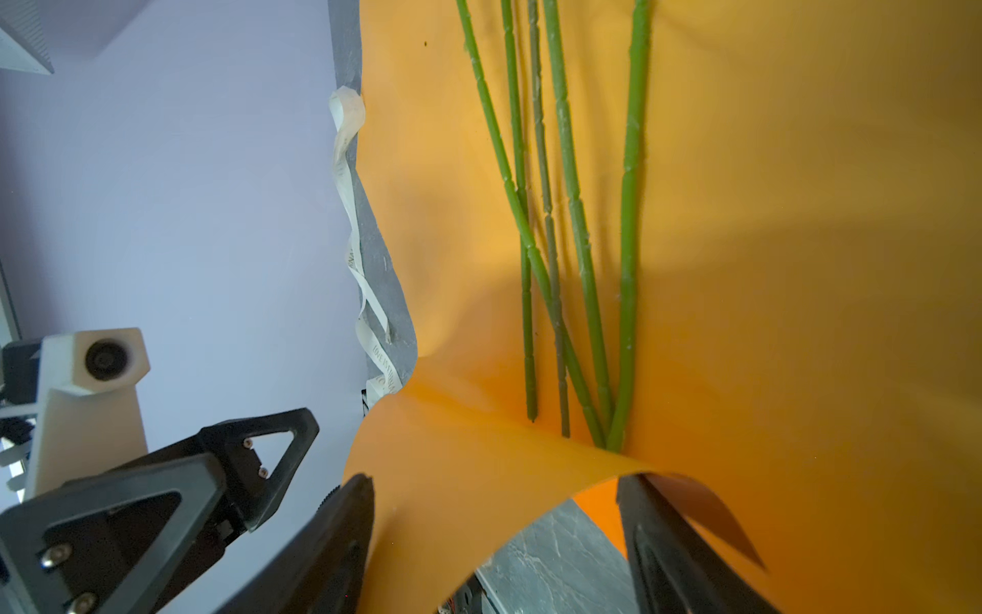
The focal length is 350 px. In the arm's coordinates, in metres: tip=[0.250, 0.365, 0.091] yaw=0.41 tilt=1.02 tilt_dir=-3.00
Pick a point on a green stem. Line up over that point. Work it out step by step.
Green stem: at (642, 20)
Going straight down, the gripper lands at: (491, 492)
Gap right in the image ≈ -0.016 m (measured in the arm's xy plane; from this camera angle, the point appears right of the landing spot)
Gap up in the image ≈ 0.128 m
Image right, in the arm's axes = (cos(yaw), sin(yaw)) = (cos(0.41), sin(0.41)) = (0.917, 0.399)
Image up, in the arm's axes = (-sin(yaw), cos(yaw)) = (-0.399, 0.917)
Move = gap right * image right + gap up * image up = -0.016 * (0.917, 0.399) + 0.128 * (-0.399, 0.917) = (-0.066, 0.111) m
Target = tip + move = (0.250, 0.365) + (-0.066, 0.111) = (0.184, 0.476) m
Distance to move = sqrt((-0.066)^2 + 0.111^2) = 0.129 m
Lined up to begin with (within 0.02 m)? 0.129 >= 0.02, so no
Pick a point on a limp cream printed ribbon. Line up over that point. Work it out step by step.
Limp cream printed ribbon: at (346, 103)
Going straight down, the gripper lands at: (491, 492)
Gap right in the image ≈ -0.406 m
Gap up in the image ≈ 0.182 m
Image right, in the arm's axes = (cos(yaw), sin(yaw)) = (cos(0.41), sin(0.41)) = (0.917, 0.399)
Image up, in the arm's axes = (-sin(yaw), cos(yaw)) = (-0.399, 0.917)
Move = gap right * image right + gap up * image up = -0.406 * (0.917, 0.399) + 0.182 * (-0.399, 0.917) = (-0.445, 0.005) m
Target = tip + move = (0.250, 0.365) + (-0.445, 0.005) = (-0.195, 0.370) m
Distance to move = sqrt((-0.445)^2 + 0.005^2) = 0.445 m
Lined up to begin with (within 0.02 m)? 0.445 >= 0.02, so no
